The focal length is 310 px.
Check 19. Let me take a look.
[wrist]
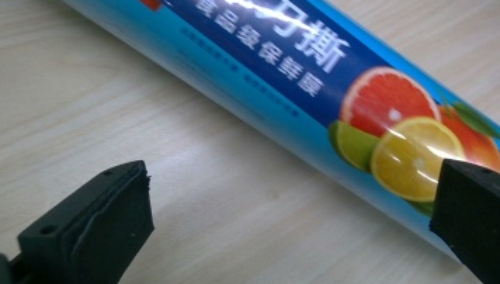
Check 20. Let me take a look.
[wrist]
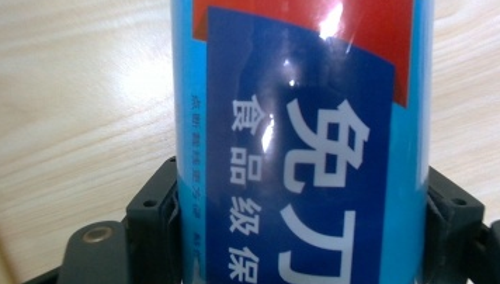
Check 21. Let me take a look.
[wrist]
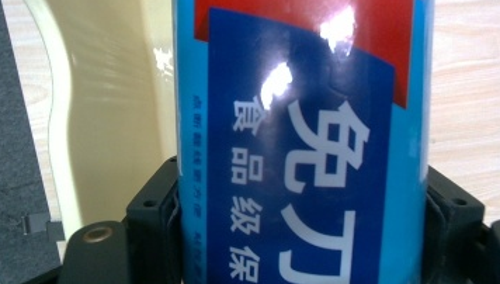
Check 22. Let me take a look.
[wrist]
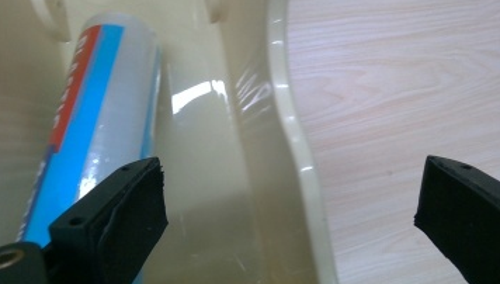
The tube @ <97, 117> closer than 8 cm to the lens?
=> nope
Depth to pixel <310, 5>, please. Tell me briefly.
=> Close to 30.3 cm.
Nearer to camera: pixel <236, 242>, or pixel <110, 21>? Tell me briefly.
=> pixel <110, 21>
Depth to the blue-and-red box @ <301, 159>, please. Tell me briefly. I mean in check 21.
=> It's roughly 5.9 cm from the lens.
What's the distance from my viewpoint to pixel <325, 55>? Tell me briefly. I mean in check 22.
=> Its depth is about 30.5 cm.
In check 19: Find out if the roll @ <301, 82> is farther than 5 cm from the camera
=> yep
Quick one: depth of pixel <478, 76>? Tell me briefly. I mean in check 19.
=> It's about 20.6 cm away.
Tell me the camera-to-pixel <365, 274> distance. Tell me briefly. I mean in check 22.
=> I'd estimate 30.9 cm.
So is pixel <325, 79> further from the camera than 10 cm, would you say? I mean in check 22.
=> yep
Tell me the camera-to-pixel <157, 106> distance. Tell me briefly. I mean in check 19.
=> About 14.9 cm.
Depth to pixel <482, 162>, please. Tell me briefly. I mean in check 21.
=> The depth is 32.7 cm.
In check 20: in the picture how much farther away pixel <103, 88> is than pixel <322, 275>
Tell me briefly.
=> Something like 7.3 cm.
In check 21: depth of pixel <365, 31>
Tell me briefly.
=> Roughly 5.6 cm from the viewpoint.
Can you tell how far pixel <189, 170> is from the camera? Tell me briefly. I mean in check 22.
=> About 28.3 cm.
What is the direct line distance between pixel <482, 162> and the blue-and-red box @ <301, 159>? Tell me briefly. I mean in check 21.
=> Estimated: 36.7 cm.
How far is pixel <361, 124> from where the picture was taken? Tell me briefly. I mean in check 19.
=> I'd say 11.4 cm.
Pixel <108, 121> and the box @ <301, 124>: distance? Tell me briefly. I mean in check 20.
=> Roughly 10.5 cm in a straight line.
